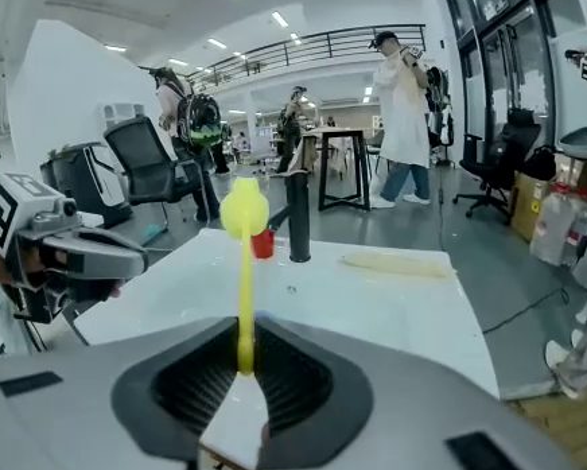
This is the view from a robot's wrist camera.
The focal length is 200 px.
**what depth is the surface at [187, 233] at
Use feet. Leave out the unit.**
5.4

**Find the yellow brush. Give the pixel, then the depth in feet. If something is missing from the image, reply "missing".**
[244, 271], 0.4ft

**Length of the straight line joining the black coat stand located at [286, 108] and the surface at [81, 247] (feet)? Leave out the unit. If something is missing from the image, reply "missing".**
missing

